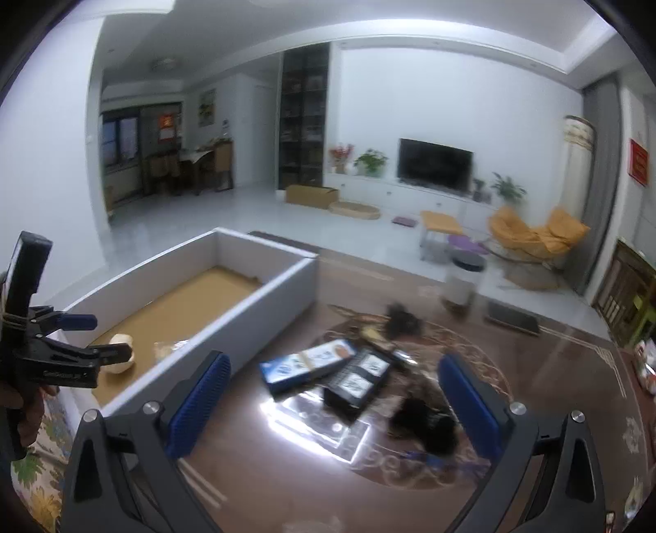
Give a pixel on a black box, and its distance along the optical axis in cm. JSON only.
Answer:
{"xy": [358, 383], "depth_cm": 32.3}

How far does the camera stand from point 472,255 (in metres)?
0.52

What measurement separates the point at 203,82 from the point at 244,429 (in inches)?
229.23

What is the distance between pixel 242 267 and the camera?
0.61 m

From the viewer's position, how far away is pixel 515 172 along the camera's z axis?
2.15m

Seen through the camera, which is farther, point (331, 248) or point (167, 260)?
point (331, 248)

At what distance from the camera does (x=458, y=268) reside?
0.50 meters

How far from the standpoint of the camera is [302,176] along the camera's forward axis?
11.251 ft

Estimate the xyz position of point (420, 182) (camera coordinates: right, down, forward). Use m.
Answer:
(1.063, -1.196, 2.797)

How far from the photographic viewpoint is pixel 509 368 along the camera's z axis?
1.247ft

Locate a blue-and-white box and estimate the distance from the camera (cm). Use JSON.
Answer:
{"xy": [308, 364], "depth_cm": 35.7}

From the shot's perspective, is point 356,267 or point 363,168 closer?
point 356,267

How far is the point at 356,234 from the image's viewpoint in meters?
2.42

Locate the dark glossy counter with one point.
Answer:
[553, 376]

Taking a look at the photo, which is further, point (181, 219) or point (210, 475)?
point (181, 219)

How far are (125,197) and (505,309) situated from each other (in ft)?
19.44

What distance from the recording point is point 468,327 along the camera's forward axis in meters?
0.48

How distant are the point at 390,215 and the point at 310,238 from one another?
1.23m

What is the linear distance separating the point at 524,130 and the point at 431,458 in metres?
3.25

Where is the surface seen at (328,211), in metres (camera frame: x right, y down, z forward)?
(-0.064, -0.838, 3.005)
